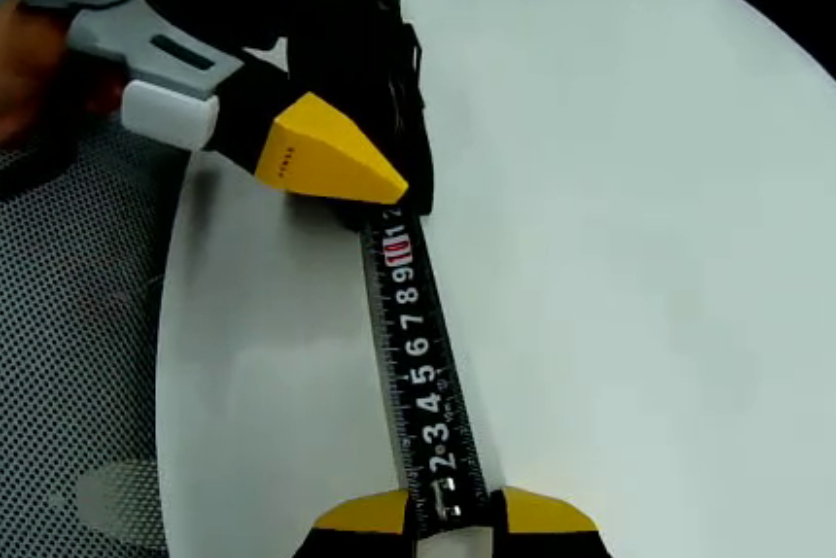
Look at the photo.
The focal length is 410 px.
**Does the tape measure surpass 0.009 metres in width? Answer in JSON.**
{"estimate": true}

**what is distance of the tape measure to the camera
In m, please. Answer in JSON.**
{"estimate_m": 0.12}

